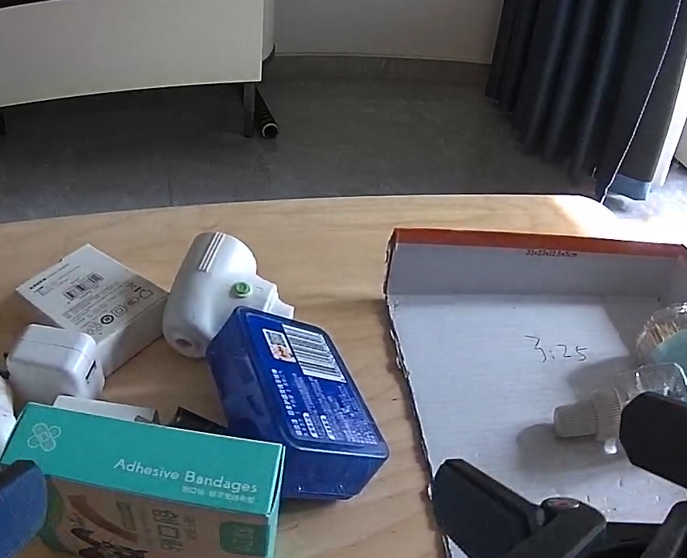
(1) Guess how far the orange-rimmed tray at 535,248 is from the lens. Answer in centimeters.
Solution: 36.8 centimeters
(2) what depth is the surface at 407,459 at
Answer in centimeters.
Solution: 28.4 centimeters
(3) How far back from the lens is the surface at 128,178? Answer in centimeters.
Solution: 116.5 centimeters
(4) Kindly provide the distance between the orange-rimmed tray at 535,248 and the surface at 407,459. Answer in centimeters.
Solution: 16.3 centimeters
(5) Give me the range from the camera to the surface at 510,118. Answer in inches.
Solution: 63.0 inches
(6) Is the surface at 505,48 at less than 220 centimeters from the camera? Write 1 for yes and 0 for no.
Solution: 1
